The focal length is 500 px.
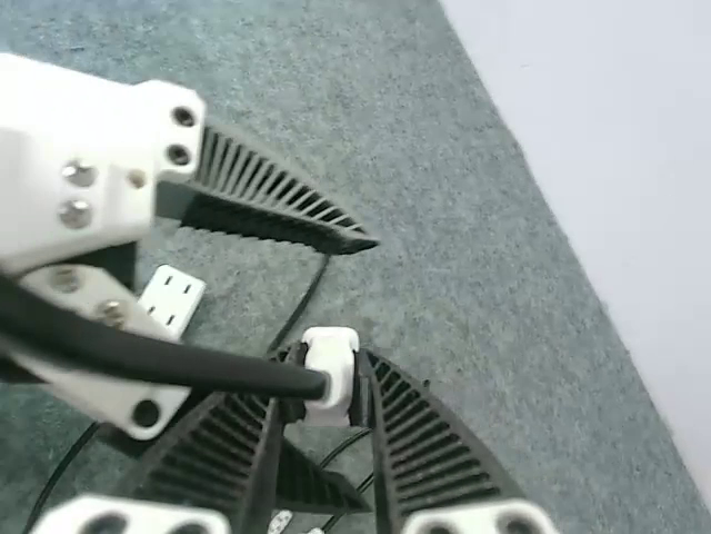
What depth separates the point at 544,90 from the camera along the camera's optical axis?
0.49m

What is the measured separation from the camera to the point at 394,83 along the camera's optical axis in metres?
0.49

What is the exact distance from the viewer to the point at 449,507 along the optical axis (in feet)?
0.27

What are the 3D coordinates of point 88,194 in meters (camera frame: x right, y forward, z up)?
(-0.053, 0.096, 0.014)

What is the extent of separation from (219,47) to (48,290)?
0.37 meters

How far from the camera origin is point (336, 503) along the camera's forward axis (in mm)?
127

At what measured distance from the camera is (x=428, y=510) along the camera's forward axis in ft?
0.27

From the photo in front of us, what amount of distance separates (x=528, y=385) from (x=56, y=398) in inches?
13.01

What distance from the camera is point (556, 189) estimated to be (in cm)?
50.5

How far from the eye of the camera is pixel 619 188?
45.3 cm

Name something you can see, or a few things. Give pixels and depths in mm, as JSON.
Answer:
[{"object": "socket", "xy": [170, 298], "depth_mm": 296}]

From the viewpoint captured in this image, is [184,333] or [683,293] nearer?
[184,333]

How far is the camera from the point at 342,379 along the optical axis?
0.381ft

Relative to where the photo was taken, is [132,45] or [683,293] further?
[683,293]

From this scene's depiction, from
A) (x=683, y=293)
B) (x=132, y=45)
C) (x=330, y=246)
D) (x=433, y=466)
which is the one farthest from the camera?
(x=683, y=293)

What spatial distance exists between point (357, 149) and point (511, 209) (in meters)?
0.17

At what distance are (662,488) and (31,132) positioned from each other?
50.7 centimetres

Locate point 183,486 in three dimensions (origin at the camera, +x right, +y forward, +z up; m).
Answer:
(-0.029, 0.080, -0.035)
